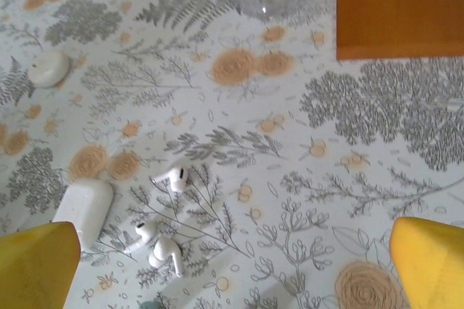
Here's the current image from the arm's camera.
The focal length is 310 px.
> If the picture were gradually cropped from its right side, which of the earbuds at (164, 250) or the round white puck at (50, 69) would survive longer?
the round white puck
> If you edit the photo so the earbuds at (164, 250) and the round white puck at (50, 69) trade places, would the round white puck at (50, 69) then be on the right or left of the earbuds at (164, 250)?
right
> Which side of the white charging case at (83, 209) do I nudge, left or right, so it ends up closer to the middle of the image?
left
